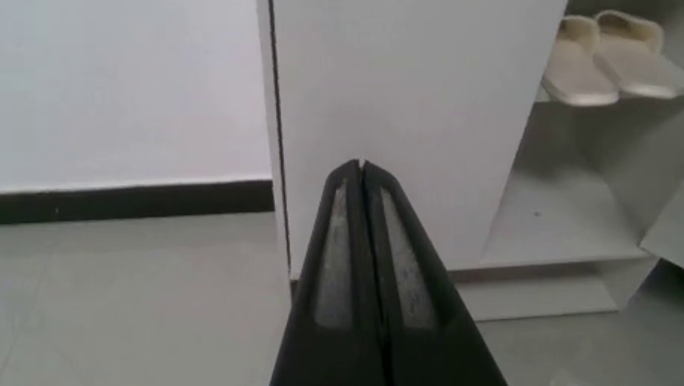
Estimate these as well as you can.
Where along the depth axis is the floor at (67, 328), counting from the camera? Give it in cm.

57.3 centimeters

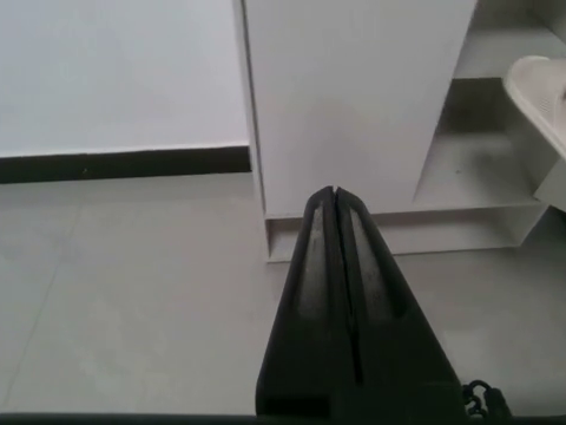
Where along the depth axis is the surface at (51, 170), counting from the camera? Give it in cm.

69.9 centimeters

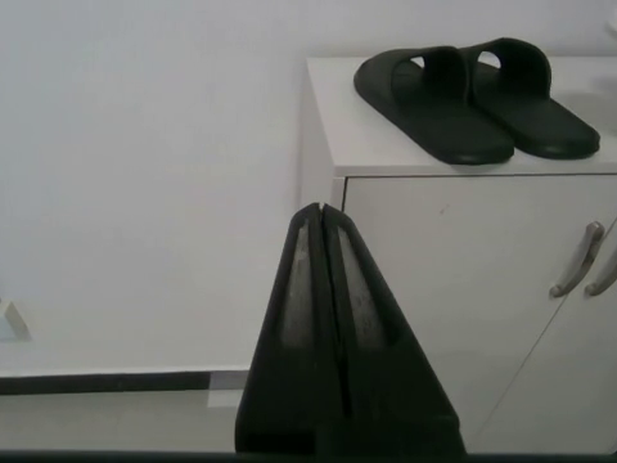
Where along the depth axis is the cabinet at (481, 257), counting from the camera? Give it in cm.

32.6 centimeters

